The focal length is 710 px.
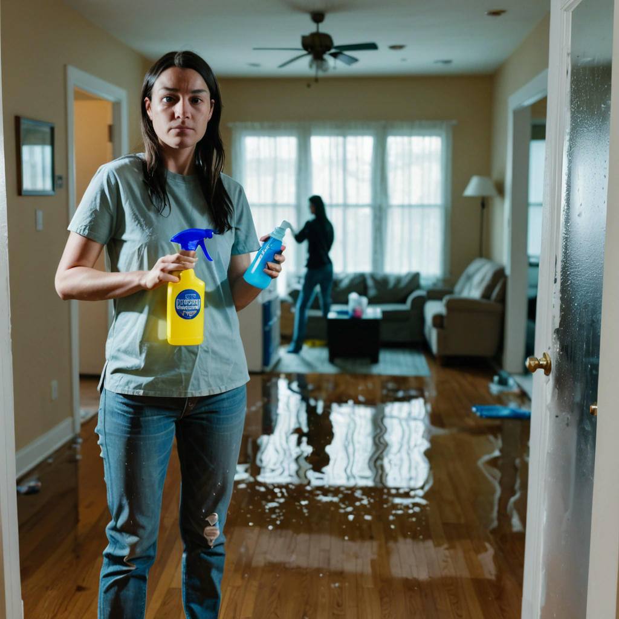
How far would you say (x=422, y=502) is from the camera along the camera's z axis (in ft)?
10.0

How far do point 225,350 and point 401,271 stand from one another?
20.0 ft

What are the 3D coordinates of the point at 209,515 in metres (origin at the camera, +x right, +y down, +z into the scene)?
(-0.22, 0.46, 1.58)

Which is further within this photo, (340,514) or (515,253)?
(515,253)

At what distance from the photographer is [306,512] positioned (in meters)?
2.94

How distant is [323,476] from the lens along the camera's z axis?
3361 millimetres

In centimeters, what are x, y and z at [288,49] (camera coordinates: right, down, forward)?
(-15, -189, 515)

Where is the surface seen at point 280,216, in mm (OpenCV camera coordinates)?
(-309, -999, 7613)

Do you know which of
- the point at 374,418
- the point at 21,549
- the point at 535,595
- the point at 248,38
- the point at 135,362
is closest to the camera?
the point at 135,362

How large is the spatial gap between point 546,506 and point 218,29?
451 centimetres

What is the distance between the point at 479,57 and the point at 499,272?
1928 millimetres

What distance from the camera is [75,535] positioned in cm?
270

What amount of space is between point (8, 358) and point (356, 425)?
9.81 feet

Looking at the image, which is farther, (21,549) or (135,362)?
(21,549)

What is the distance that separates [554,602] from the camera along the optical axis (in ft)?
5.36

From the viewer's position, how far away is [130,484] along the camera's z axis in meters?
1.47

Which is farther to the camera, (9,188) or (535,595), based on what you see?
(9,188)

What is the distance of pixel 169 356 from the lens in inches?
56.9

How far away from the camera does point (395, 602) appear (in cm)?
224

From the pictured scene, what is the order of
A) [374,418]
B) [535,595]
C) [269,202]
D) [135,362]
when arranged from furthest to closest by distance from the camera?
[269,202], [374,418], [535,595], [135,362]

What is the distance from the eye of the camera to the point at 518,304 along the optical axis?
586 centimetres

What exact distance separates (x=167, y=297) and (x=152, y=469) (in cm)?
37

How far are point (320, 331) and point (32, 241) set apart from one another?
375 cm
